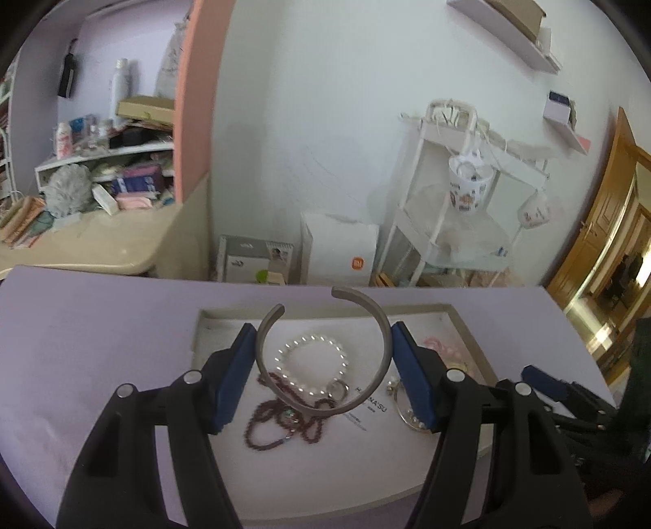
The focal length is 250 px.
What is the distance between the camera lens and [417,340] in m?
0.267

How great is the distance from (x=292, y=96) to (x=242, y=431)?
0.699 meters

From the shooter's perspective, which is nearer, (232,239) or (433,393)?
(433,393)

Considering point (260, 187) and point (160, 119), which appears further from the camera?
point (260, 187)

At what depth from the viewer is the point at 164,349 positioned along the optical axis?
7.70 inches

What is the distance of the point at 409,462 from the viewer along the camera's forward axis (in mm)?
156

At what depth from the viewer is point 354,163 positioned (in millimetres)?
703

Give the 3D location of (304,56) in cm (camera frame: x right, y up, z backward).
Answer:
(-5.1, 54.4, -47.9)

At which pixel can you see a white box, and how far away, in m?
(342, 252), 0.782 m

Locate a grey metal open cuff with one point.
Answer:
[383, 322]

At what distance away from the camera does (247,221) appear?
2.501ft

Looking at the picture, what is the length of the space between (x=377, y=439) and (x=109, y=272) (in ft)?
1.297

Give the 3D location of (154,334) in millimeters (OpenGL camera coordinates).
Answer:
(-173, -70, -204)

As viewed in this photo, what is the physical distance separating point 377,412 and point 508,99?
1.077 meters

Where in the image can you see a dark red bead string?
(277,432)

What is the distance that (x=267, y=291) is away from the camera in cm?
29.2

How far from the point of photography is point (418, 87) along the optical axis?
1.853 ft

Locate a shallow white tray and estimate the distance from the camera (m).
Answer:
(423, 310), 0.293 m

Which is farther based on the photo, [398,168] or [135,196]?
[398,168]

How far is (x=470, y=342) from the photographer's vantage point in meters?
0.258

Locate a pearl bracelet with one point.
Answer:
(310, 338)

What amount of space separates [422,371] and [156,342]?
23.8cm
